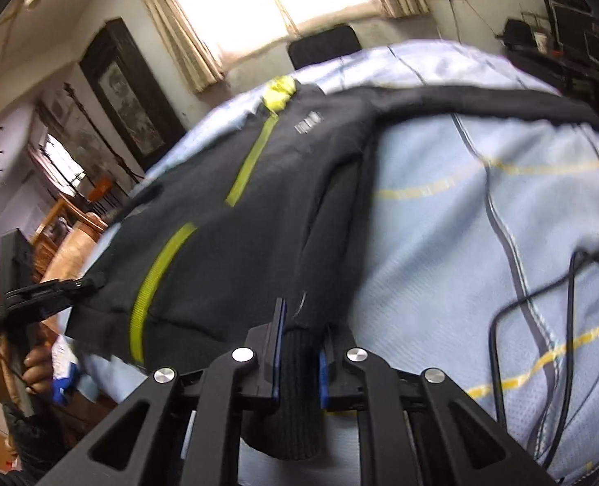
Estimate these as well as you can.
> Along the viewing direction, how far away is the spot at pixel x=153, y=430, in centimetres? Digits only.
4.1
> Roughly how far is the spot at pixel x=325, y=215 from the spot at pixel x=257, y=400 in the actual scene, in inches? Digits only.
4.7
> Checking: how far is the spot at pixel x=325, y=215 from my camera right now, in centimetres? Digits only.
16.0
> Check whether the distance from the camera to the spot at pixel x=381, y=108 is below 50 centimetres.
Yes.
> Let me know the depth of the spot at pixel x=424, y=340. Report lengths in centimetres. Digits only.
10.9
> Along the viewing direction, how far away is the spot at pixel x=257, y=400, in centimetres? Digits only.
6.2
